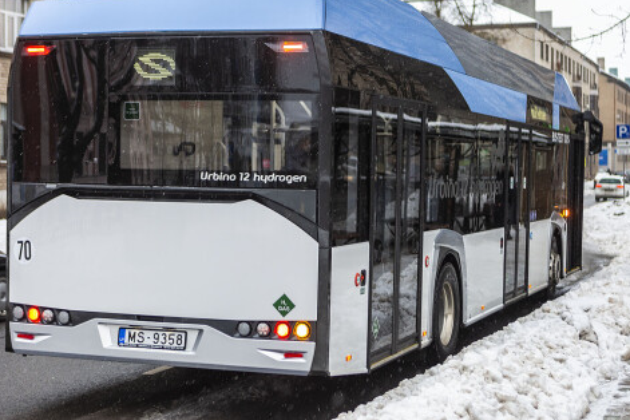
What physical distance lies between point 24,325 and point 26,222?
2.36 ft

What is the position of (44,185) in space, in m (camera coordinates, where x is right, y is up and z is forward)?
(-1.87, 0.17, 6.91)

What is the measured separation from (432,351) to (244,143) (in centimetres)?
333

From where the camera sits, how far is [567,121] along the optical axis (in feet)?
45.0

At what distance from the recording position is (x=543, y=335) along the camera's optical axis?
8.87m

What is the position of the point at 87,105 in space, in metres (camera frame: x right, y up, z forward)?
(-1.55, 0.72, 6.76)

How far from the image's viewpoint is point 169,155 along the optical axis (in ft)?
21.5

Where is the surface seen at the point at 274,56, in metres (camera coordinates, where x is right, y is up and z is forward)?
(-0.26, 0.99, 6.37)

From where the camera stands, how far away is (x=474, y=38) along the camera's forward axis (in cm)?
1042

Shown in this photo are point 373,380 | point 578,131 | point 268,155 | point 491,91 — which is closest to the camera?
point 268,155

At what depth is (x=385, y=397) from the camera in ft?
23.2

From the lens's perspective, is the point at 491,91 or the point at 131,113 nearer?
the point at 131,113

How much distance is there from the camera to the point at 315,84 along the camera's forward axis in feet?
20.7

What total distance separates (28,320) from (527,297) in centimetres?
744

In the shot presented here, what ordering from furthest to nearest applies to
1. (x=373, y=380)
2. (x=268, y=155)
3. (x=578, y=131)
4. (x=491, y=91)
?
(x=578, y=131), (x=491, y=91), (x=373, y=380), (x=268, y=155)

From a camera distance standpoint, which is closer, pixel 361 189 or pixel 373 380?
pixel 361 189

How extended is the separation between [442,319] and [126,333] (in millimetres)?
3105

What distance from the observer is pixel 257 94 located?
6387 millimetres

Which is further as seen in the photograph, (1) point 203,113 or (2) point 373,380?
(2) point 373,380

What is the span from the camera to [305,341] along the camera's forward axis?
20.8ft

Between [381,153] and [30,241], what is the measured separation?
2568 mm

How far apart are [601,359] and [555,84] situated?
587 centimetres

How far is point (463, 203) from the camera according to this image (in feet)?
29.9
